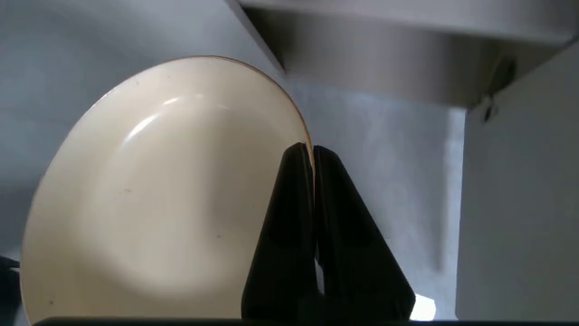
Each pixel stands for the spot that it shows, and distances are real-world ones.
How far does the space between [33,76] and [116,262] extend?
60.6cm

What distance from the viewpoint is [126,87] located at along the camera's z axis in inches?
5.78

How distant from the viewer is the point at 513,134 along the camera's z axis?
13.66 inches

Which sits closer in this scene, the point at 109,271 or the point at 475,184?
the point at 109,271

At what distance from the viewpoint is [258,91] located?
0.449ft

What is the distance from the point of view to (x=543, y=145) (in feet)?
0.936

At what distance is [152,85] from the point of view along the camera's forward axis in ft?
0.491

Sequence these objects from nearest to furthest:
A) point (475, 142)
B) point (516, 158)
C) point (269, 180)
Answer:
1. point (269, 180)
2. point (516, 158)
3. point (475, 142)

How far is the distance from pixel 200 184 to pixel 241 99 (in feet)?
0.156

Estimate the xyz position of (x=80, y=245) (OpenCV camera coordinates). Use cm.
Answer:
(-10.0, 4.0, 14.0)

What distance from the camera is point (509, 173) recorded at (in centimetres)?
34.8

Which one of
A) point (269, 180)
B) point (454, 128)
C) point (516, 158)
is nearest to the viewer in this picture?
point (269, 180)

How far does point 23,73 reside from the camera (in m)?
0.534

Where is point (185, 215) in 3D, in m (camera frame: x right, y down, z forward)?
(-0.052, 0.027, 0.147)

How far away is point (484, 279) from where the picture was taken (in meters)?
0.411

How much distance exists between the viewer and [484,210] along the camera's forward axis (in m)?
0.416

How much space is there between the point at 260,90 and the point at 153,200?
7.9 cm

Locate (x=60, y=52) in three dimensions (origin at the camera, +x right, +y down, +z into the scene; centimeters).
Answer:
(-45.4, -22.0, 57.5)

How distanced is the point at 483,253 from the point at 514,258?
0.285 feet

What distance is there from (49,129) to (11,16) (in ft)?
0.688

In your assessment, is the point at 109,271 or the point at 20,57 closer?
the point at 109,271

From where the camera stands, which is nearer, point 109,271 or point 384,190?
point 109,271

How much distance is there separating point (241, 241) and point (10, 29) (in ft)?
2.086
